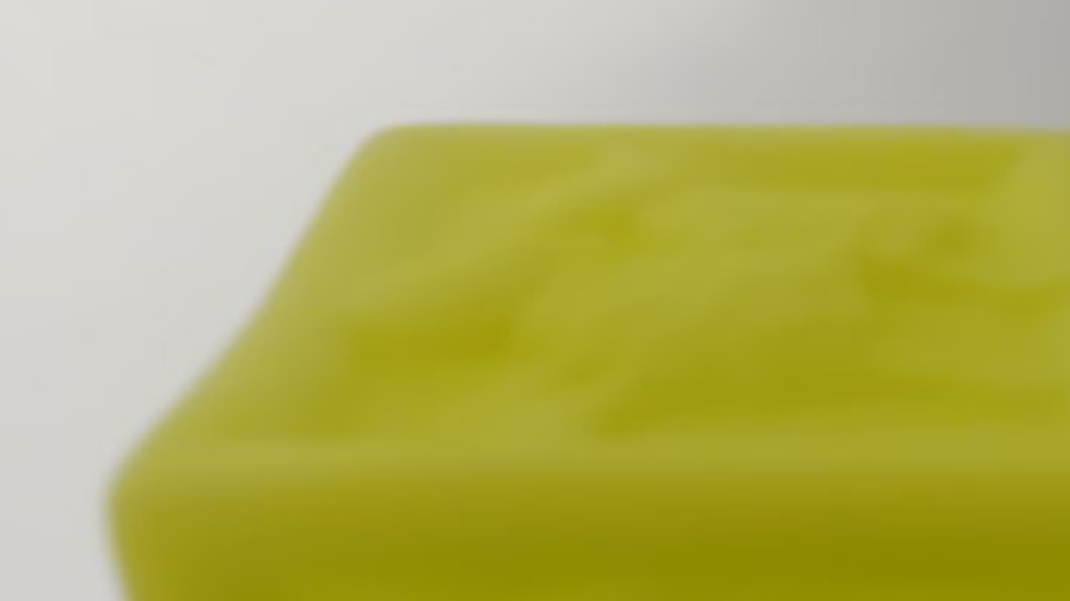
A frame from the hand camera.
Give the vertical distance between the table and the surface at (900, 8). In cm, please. 0.0
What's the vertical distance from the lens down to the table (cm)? 31.7
